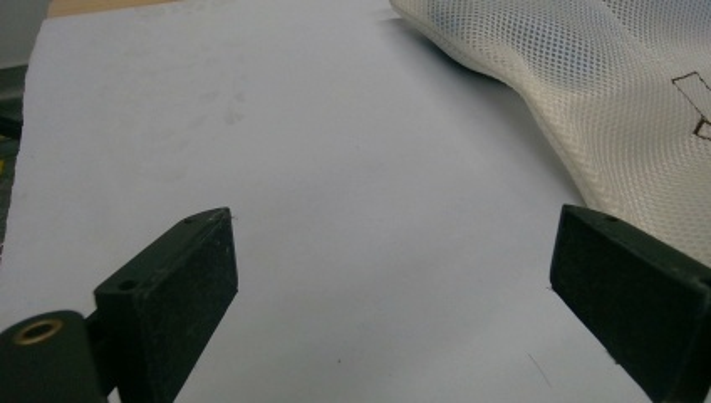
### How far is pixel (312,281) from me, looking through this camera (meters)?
That's 0.169 meters.

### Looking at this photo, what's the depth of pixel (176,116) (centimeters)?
Depth: 23.7 centimeters.

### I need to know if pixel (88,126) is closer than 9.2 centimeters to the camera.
No.

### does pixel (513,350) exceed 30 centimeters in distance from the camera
No.

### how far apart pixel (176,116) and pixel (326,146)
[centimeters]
About 10.2 centimeters.

